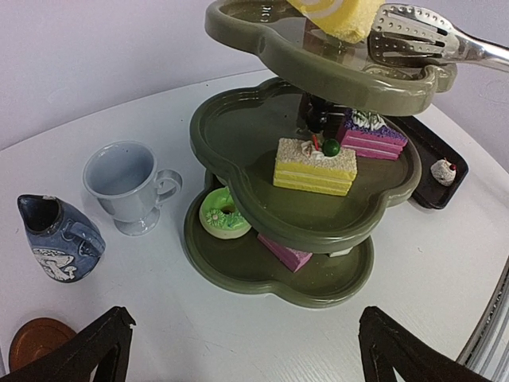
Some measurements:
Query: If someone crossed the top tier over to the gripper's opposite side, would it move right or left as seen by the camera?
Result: left
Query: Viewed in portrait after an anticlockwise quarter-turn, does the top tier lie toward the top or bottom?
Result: top
